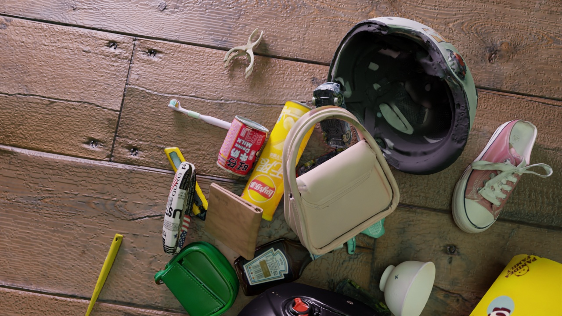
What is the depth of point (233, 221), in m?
0.687
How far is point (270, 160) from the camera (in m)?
0.692
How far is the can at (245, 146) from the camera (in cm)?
72.3
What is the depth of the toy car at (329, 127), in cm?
70.9
